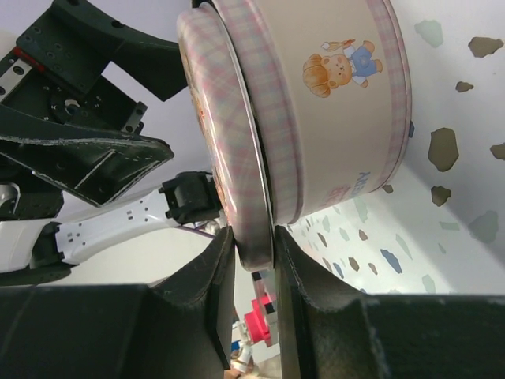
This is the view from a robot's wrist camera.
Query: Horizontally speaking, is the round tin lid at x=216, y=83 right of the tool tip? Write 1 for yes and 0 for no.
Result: 0
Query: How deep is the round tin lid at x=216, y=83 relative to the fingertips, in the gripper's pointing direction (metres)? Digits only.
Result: 0.014
